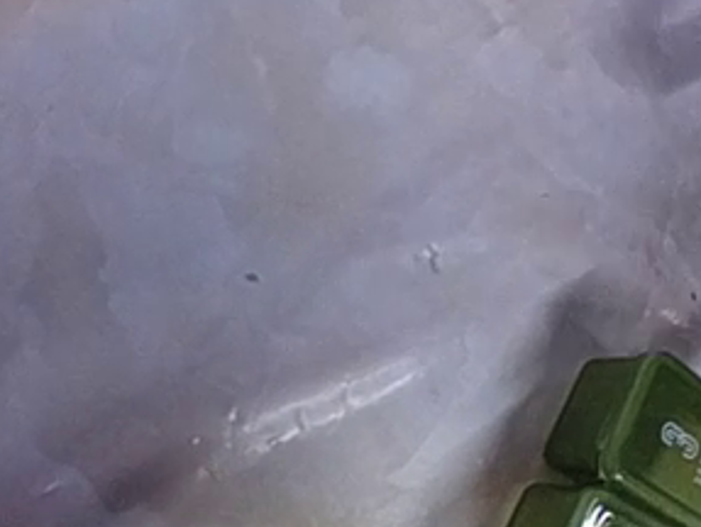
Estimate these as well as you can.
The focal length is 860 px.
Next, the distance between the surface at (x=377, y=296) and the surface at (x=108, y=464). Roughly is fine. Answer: 6 centimeters.
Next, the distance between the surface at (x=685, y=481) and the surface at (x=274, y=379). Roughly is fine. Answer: 8 centimeters.
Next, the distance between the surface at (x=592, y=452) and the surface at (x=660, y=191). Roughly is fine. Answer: 7 centimeters.
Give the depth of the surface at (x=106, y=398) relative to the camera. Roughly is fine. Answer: 14 centimeters.
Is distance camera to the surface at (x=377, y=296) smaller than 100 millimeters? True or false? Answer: False.
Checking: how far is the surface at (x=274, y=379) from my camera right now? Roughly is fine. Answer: 15 centimeters.
